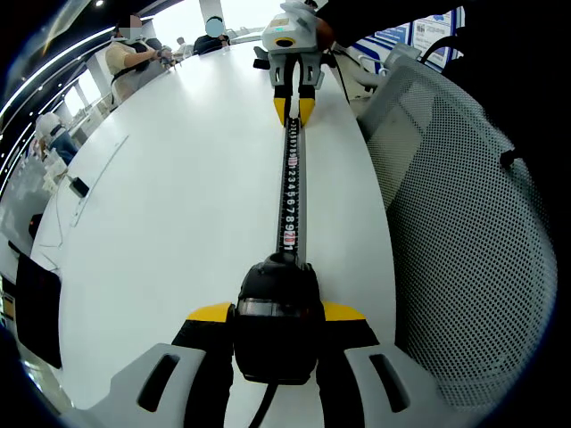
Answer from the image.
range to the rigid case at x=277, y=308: 0.084 m
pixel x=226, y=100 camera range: 0.388 m
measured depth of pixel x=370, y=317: 0.148 m
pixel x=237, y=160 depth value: 0.263 m
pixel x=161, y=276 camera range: 0.182 m
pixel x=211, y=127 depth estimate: 0.324 m
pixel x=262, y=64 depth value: 0.270 m
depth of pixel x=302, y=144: 0.264 m
